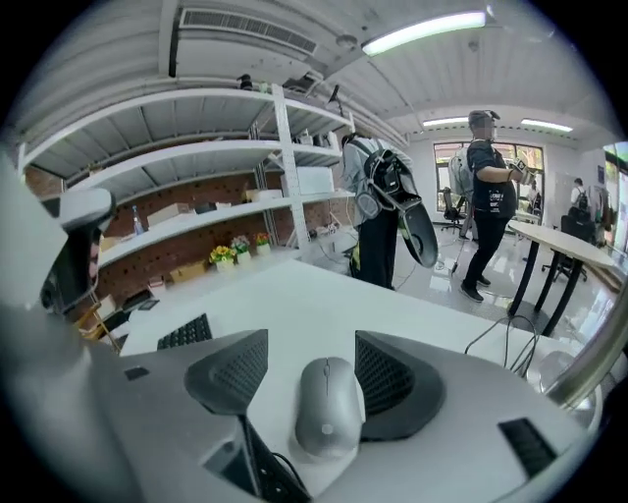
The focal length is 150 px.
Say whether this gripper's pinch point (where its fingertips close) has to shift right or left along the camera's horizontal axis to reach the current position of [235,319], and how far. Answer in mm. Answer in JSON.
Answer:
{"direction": "left", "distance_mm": 156}

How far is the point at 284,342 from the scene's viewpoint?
22.2cm

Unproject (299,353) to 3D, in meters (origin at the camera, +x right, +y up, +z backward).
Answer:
(-0.017, -0.141, -0.199)

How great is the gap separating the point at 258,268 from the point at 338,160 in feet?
5.127

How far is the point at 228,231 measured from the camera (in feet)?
4.672

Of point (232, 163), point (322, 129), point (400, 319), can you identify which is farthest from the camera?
point (322, 129)

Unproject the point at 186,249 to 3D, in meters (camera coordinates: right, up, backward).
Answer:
(-1.200, 0.086, -1.192)

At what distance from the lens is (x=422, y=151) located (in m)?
3.464

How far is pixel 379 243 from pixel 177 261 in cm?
178.3

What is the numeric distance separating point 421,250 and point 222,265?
1458 millimetres

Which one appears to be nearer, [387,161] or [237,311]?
[237,311]

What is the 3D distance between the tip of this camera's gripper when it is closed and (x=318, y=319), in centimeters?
16.7

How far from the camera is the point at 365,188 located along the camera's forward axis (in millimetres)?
863

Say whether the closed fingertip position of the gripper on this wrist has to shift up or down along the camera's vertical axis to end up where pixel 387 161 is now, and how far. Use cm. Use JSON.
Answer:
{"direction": "up", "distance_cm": 64.8}

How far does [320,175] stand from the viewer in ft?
4.387

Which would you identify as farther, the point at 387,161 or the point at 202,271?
the point at 202,271

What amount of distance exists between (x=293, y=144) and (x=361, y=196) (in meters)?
0.704

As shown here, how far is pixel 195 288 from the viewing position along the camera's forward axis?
2.871ft

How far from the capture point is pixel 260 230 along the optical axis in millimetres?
1645

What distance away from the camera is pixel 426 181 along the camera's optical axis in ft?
12.398

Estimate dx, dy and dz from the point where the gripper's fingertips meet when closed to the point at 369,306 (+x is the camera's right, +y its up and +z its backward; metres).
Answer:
(0.119, -0.040, -0.162)

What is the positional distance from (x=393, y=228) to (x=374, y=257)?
0.861 ft

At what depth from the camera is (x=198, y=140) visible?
101.7cm

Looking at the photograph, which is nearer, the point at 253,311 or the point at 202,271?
the point at 253,311

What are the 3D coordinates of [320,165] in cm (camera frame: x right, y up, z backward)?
(11.7, 119.1, -173.8)

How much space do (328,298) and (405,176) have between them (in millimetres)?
1044

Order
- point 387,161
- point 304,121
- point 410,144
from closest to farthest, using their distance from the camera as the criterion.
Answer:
point 387,161
point 304,121
point 410,144
